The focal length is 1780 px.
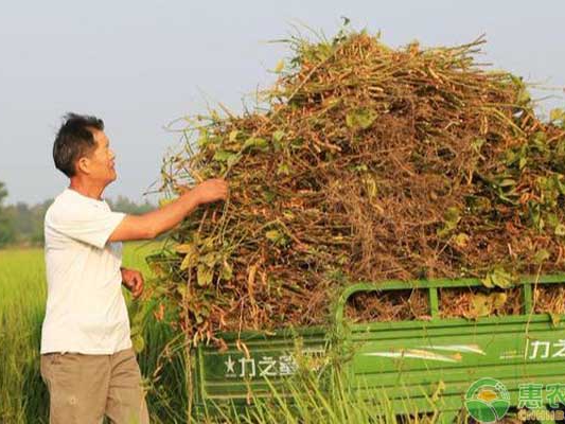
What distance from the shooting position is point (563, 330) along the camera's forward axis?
25.5ft

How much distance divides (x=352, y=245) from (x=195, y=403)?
3.77 feet

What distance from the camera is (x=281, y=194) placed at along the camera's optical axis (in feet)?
25.1

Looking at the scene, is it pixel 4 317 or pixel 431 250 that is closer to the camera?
pixel 431 250

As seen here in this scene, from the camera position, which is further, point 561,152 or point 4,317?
point 4,317

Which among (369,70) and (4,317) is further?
(4,317)

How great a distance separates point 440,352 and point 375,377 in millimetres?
312

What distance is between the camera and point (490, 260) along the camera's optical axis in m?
7.67

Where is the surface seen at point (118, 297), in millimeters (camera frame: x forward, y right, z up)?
(8018, -740, -384)

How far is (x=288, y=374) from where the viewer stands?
24.8 feet

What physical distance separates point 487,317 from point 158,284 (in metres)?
1.50

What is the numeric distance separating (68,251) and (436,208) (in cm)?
161

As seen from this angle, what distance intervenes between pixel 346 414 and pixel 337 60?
2.11 meters

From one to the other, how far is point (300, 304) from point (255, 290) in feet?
0.68

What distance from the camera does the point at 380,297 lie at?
7.67 m

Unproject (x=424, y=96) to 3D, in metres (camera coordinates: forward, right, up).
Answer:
(8.03, 0.64, 0.52)

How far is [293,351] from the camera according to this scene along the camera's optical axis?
743 centimetres

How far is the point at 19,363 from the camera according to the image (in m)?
11.9

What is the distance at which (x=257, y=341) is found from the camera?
766cm

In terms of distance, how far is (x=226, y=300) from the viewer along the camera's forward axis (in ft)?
25.4

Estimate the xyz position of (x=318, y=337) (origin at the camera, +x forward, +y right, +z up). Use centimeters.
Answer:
(742, 15, -52)
